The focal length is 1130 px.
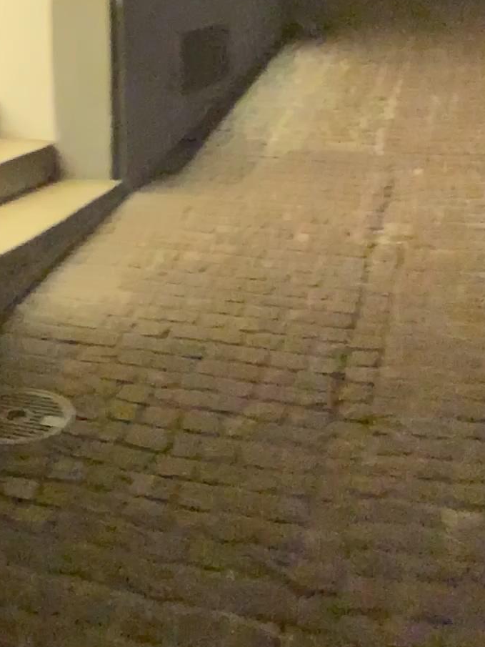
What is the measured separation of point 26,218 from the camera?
154 inches

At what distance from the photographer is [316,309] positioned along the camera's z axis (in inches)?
139

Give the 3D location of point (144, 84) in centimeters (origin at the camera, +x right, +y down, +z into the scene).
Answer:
(-40, -98, 464)

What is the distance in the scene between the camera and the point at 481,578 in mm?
2322

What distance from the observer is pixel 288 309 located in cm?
353

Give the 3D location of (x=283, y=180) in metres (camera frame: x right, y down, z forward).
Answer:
(0.17, -0.59, 4.71)

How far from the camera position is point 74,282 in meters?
3.67

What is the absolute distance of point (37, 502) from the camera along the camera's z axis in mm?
2489

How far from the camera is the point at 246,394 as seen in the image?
3.01 metres

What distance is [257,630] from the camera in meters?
2.15

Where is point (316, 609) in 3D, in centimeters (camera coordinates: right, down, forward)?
(14, 55, 221)

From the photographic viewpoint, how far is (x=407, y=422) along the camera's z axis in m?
2.90
